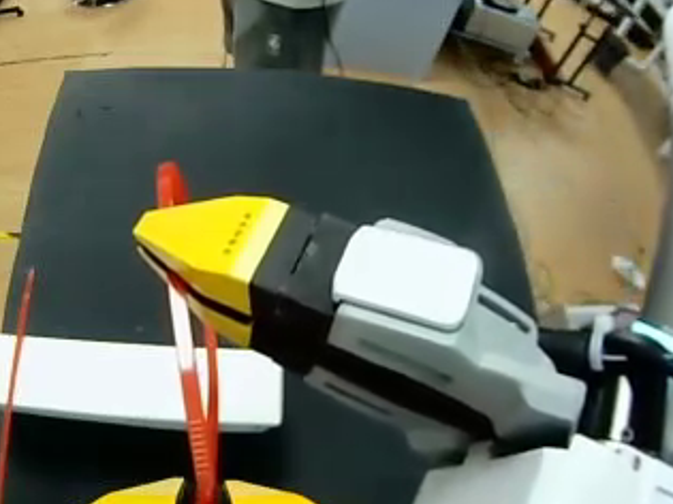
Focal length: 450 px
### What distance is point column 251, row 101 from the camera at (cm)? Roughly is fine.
Its depth is about 63 cm.

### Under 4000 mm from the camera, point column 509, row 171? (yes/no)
yes

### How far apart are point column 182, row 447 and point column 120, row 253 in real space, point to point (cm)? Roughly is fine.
The distance is about 23 cm.

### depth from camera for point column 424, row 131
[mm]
702 mm or so.

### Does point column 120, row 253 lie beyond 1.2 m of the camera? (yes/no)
no

